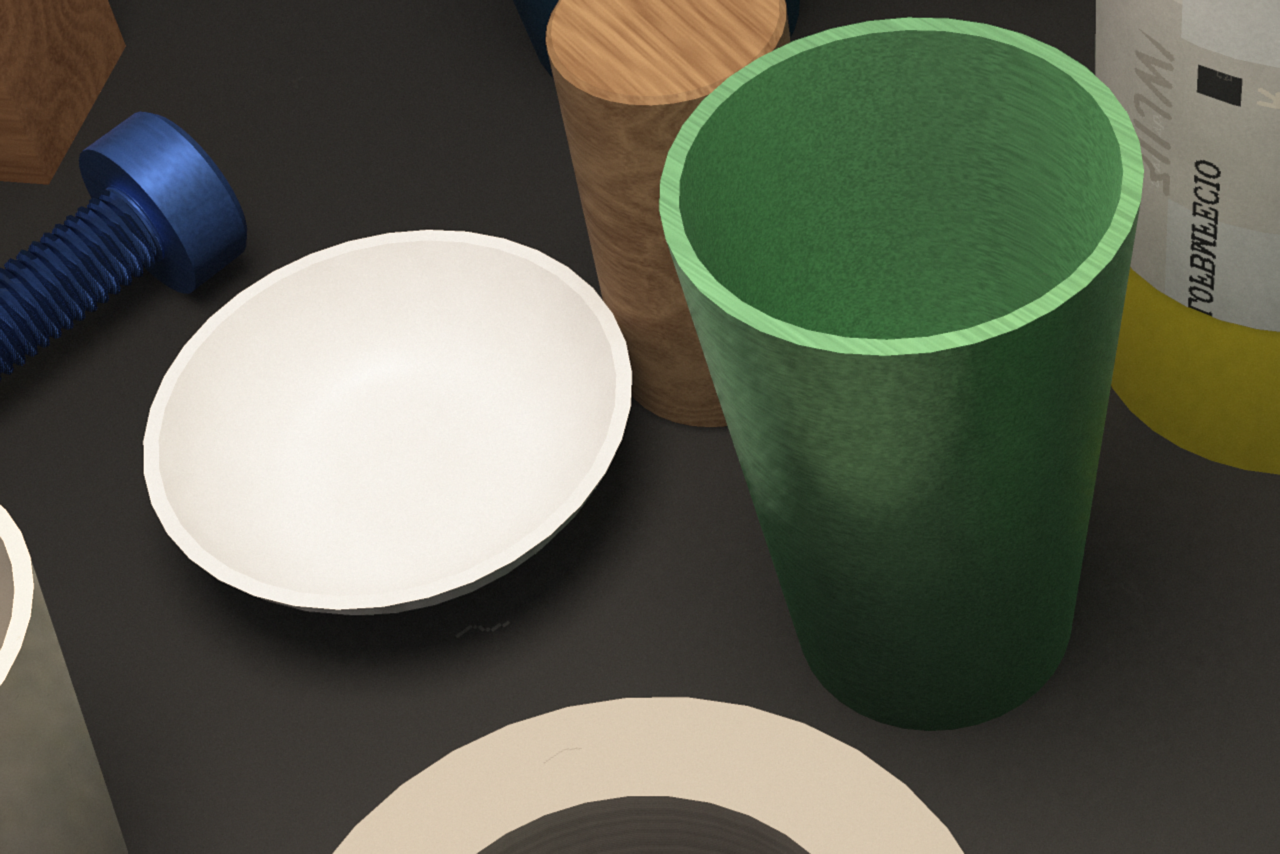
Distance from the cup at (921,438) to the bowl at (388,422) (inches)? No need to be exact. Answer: 7
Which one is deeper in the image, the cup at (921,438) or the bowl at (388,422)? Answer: bowl
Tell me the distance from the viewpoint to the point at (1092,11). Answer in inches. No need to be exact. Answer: 22
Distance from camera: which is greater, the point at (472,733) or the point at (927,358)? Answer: point at (472,733)
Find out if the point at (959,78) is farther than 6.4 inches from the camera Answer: yes
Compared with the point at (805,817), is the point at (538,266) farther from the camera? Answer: yes
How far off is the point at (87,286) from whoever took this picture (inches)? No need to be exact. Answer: 20
